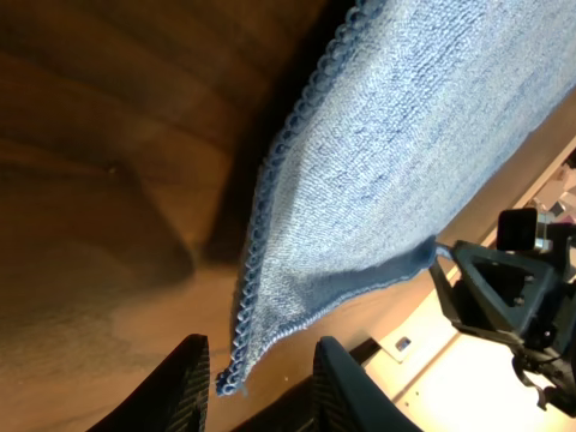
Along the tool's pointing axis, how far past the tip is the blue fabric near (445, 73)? 5.9 cm.
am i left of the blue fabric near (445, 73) Yes.
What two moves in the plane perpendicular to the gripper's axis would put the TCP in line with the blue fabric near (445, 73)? 6.0 cm to the right, then 5.9 cm up.
